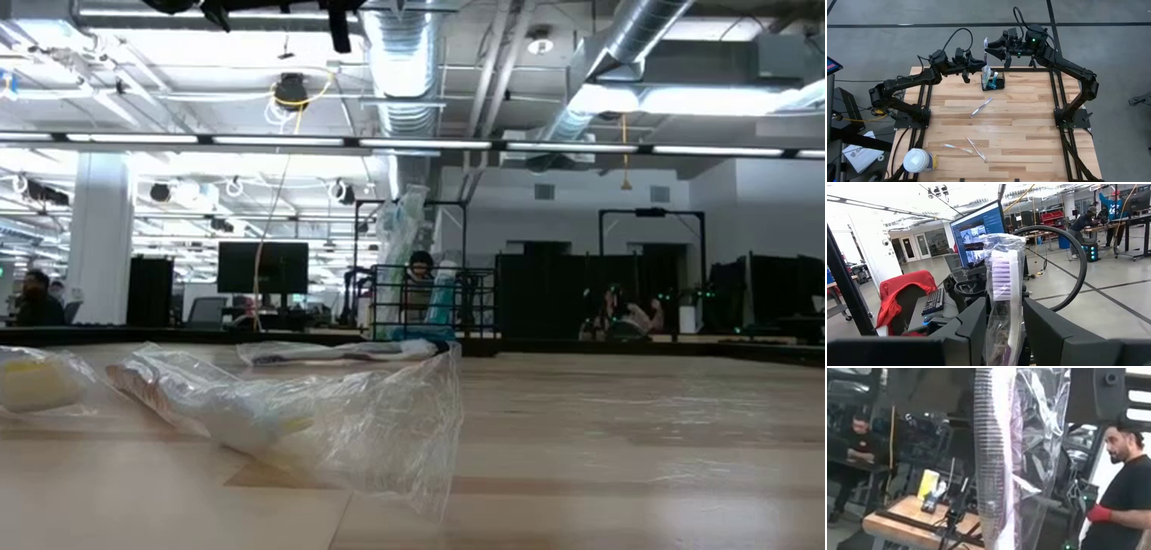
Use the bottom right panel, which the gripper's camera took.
How far away does the spot at 1133,394 sit from the point where this was shot in centimeters? -> The spot at 1133,394 lies at roughly 19.1 centimetres from the camera.
how far away is the spot at 899,441 from the camera in this shot
(Unit: centimeters) -> The spot at 899,441 has a depth from the camera of 429.8 centimetres.
Give the depth of the spot at 861,394 relative to the camera. (Unit: centimeters) -> The camera is separated from the spot at 861,394 by 18.2 centimetres.
Let me know the depth of the spot at 913,407. (Unit: centimeters) -> The distance from the camera to the spot at 913,407 comes out to 16.2 centimetres.
So how far away from us is the spot at 867,452 in this picture in centimeters? -> The camera depth at the spot at 867,452 is 411.8 centimetres.
depth of the spot at 845,526
(Unit: centimeters) -> The z-distance from the camera to the spot at 845,526 is 419.2 centimetres.
Tell me the distance from the camera to the spot at 996,415. (Unit: centimeters) -> Looking through the camera, the spot at 996,415 is about 10.6 centimetres away.
